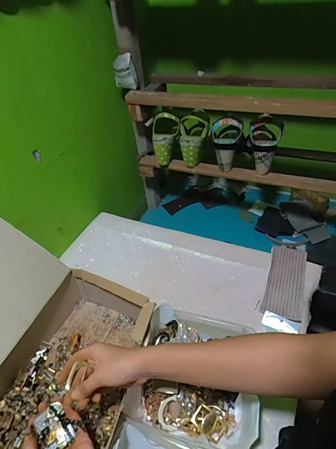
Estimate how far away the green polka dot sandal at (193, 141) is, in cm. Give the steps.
Edges: (198, 116), (186, 166)
True span ≈ 14.3 cm
Span in pixels = √((198 − 186)² + (166 − 116)²) = 51 px
Focal length ≈ 290 px
Distance = focal length × true span / span in pixels = 290 × 14.3 / 51 = 81.3 cm
